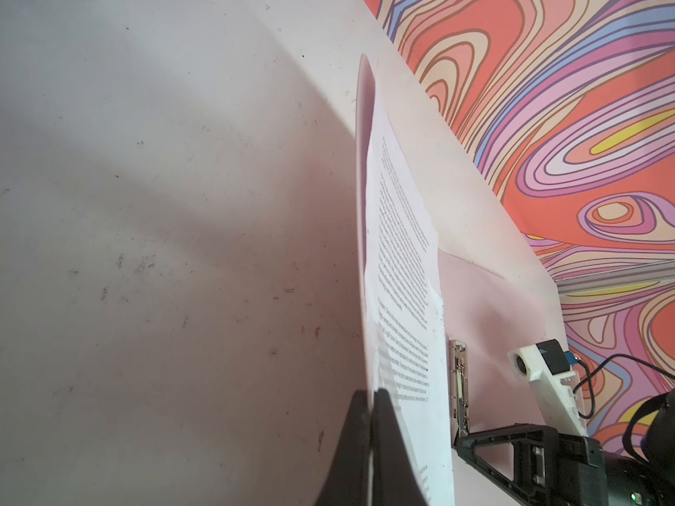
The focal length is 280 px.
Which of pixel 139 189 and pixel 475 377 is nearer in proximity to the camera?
pixel 139 189

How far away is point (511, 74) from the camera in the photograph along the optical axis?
433 mm

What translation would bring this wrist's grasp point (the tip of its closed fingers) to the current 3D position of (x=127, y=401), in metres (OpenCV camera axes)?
(-0.100, 0.011, 0.040)

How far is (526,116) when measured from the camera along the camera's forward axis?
476 mm

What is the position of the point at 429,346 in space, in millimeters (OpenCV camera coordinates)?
(73, 68, 215)

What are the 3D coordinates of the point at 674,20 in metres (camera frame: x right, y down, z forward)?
(0.455, -0.295, 0.334)

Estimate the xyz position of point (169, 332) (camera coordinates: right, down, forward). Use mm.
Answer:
(-82, 37, 150)

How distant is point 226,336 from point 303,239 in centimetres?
8.2

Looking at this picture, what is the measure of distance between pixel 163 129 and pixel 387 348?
16.7cm

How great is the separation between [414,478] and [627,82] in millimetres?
632

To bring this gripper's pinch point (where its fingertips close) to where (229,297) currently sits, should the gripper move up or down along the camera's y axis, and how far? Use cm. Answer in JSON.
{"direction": "up", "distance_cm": 2.6}

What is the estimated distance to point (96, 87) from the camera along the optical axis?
155 mm

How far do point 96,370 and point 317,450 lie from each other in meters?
0.126

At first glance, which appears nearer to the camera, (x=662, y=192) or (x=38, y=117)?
(x=38, y=117)

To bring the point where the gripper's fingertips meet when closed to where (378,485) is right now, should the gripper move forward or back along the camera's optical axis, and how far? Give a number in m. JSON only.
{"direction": "back", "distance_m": 0.034}

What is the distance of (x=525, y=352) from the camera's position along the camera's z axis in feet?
0.931

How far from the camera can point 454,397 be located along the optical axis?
29.0 centimetres

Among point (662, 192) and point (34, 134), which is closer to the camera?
point (34, 134)

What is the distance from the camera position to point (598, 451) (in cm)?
21.8

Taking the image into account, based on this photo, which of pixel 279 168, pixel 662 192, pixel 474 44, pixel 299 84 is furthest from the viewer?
pixel 662 192

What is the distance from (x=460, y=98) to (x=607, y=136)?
28.0 cm

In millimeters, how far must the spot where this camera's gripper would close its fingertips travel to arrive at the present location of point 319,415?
112

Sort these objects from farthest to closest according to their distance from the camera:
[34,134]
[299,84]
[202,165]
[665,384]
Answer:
[665,384], [299,84], [202,165], [34,134]

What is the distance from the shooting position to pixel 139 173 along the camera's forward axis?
6.25 inches

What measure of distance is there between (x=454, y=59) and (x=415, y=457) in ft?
1.675

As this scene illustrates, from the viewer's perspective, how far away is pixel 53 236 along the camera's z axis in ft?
0.435

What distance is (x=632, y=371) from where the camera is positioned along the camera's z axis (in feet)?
2.075
